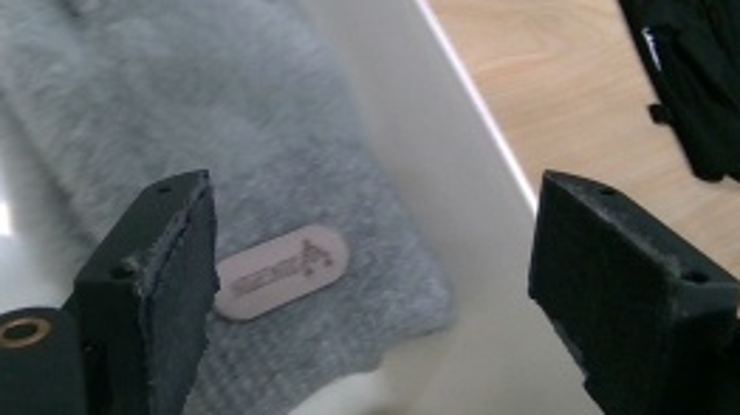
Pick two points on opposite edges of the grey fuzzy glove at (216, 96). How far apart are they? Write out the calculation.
Physical span ≈ 8.8 cm
Opposite edges: (51, 177), (325, 44)
Span in pixels = √((325 − 51)² + (177 − 44)²) = 305 px
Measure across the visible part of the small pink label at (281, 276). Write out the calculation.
Physical span ≈ 1.7 cm
Opposite edges: (266, 240), (292, 300)
Span in pixels = √((292 − 266)² + (300 − 240)²) = 65 px
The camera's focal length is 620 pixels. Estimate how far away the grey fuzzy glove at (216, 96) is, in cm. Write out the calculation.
Distance = focal length × physical span ÷ span in pixels = 620 × 8.8 ÷ 305 = 17.9 cm
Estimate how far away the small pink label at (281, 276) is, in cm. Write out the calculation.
Distance = focal length × physical span ÷ span in pixels = 620 × 1.7 ÷ 65 = 16.2 cm
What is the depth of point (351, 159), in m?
0.179
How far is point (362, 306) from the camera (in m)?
0.158
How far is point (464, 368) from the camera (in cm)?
18.6
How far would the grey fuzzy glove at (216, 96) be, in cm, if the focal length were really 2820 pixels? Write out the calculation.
Distance = focal length × physical span ÷ span in pixels = 2820 × 8.8 ÷ 305 = 81.4 cm
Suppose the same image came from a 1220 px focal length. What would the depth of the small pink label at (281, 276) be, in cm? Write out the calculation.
Distance = focal length × physical span ÷ span in pixels = 1220 × 1.7 ÷ 65 = 31.9 cm
